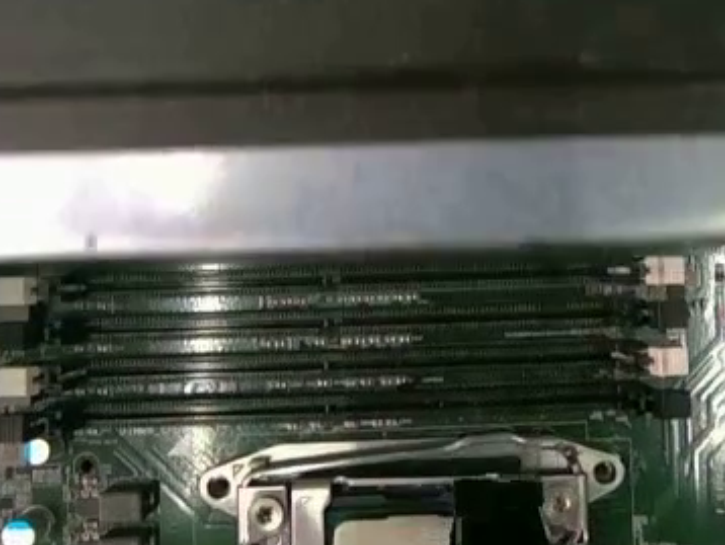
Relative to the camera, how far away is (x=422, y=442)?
0.647 feet

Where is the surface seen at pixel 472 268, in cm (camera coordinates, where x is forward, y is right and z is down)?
(19.1, 2.6, -0.1)

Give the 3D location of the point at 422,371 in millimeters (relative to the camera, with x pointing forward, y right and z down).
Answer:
(197, 15, 24)

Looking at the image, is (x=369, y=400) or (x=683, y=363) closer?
(x=683, y=363)

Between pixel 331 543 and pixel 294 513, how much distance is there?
0.44 inches

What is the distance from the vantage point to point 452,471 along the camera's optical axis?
194 mm

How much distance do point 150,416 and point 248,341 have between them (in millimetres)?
29

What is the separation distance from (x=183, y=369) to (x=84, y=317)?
0.086 feet

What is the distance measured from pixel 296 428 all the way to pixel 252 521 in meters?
0.023

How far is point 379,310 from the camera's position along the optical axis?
0.647 ft

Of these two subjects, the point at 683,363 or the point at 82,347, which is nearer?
the point at 683,363

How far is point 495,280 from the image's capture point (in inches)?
7.60

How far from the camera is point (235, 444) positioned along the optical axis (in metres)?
0.202

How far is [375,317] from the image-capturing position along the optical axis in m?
0.197

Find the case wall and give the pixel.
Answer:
(414, 19)

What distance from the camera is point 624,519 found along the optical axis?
0.642 feet

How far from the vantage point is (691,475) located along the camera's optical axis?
194 millimetres
